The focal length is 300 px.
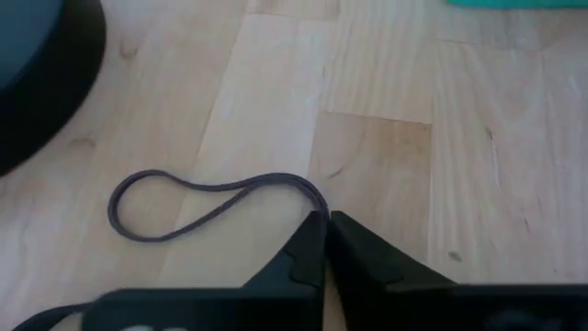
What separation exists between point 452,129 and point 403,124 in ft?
0.060

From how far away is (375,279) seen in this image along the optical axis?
2.40 inches

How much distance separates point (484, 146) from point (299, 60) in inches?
3.17

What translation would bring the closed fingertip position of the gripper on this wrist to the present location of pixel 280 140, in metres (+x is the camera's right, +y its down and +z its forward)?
(-0.016, -0.030, 0.005)

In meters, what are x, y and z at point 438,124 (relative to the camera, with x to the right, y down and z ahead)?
(0.055, -0.017, 0.114)

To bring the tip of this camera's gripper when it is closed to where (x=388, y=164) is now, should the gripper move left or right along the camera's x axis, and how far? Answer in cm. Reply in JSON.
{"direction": "right", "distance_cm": 2.4}

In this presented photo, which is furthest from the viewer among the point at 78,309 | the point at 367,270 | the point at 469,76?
the point at 469,76

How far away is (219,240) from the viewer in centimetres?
10.3

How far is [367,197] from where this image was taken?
0.106 meters

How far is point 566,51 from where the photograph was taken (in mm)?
121

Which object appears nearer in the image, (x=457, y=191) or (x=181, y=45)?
(x=457, y=191)

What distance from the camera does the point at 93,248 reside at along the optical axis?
0.341 feet

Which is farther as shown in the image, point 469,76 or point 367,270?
point 469,76

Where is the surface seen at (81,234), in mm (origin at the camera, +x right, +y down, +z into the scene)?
(-77, 24, 106)

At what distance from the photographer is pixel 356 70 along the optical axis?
4.86 inches

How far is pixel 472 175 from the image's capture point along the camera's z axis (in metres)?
0.107

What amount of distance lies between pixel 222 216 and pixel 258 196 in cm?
1.4

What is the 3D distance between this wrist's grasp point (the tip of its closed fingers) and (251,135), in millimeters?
43

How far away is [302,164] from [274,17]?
7.3 centimetres

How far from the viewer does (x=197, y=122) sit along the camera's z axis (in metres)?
0.119

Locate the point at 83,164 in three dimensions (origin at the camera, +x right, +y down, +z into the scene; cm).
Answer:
(-8.3, -0.2, 11.5)

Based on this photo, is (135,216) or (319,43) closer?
(135,216)

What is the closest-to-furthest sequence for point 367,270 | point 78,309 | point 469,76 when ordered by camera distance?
1. point 367,270
2. point 78,309
3. point 469,76

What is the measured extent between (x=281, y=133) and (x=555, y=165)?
0.101 m

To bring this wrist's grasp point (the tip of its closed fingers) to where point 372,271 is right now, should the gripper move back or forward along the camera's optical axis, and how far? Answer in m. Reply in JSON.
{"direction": "back", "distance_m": 0.046}

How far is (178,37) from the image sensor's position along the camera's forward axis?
134mm

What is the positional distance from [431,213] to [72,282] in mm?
125
